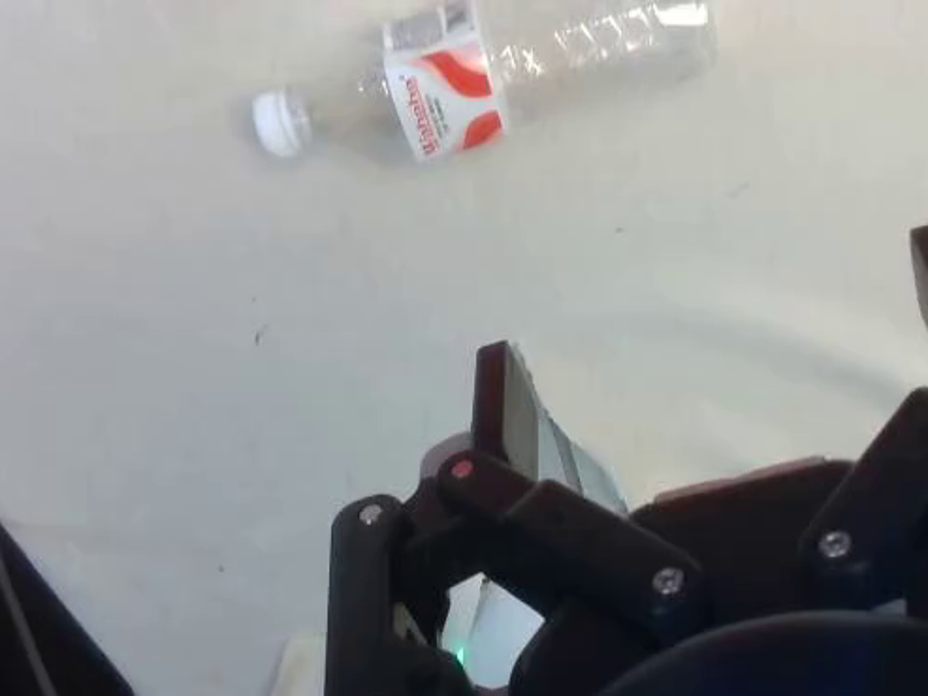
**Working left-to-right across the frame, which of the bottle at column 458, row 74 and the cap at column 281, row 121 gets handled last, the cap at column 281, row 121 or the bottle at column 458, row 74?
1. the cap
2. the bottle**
2. the bottle

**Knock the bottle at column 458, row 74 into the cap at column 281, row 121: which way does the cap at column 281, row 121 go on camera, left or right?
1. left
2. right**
1. left

